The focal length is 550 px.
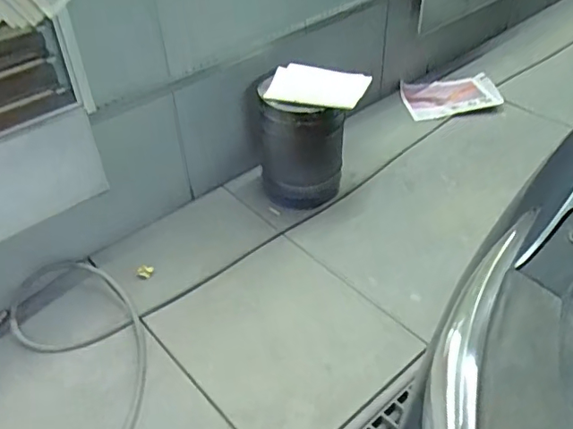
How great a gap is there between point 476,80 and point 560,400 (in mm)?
2077

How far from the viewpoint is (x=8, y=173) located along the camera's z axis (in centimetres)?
127.6

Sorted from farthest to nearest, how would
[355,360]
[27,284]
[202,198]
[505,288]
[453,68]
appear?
[453,68] > [202,198] > [27,284] > [355,360] > [505,288]

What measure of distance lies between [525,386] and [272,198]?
126.2 cm

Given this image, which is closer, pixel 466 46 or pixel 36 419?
pixel 36 419

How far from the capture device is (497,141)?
2049 mm

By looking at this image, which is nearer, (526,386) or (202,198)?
(526,386)

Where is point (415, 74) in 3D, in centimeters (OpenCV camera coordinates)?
(57.2, -62.0, 244.4)

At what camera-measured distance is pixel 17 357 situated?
1436mm

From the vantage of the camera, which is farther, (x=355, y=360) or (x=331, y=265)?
(x=331, y=265)

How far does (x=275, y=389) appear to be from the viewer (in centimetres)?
130.7

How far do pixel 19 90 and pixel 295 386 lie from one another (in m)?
0.925

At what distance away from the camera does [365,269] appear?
5.191ft

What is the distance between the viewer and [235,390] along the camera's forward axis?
1314 millimetres

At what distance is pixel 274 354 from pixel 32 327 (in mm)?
666

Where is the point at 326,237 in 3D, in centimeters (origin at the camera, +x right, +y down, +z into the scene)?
(12.1, 6.9, 167.8)

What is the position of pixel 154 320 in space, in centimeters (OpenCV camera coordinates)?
(-35.2, 28.3, 147.3)

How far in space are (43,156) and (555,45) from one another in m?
2.322

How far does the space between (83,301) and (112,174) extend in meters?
0.402

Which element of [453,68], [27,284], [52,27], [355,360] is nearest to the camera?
[52,27]

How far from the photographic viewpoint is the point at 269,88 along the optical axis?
1627mm

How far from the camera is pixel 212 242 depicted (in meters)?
1.658

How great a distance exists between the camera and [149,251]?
5.294 feet
